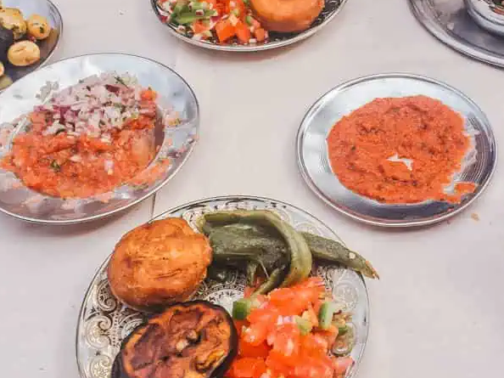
In reality, the golden fried dough at x=158, y=263 is 7 cm wide.
From the camera's viewpoint, the farther of the charred eggplant at x=174, y=363 and the salad plate at x=66, y=165 is the salad plate.
